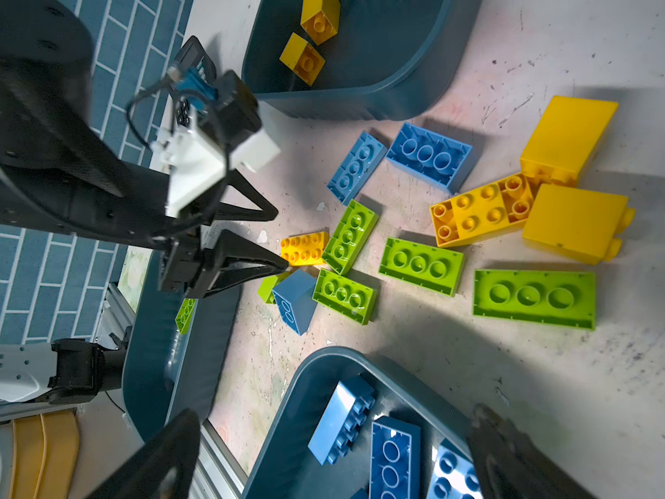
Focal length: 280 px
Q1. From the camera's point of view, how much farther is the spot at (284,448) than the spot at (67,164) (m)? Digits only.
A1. 0.077

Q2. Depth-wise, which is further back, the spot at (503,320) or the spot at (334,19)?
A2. spot at (334,19)

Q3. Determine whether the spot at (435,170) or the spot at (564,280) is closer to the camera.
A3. spot at (564,280)

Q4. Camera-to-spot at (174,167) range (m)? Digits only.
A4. 0.188

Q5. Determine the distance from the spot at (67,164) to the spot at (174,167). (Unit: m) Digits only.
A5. 0.053

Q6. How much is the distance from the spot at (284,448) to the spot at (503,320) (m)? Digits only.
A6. 0.198

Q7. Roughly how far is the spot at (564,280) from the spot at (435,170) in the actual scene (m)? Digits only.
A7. 0.114

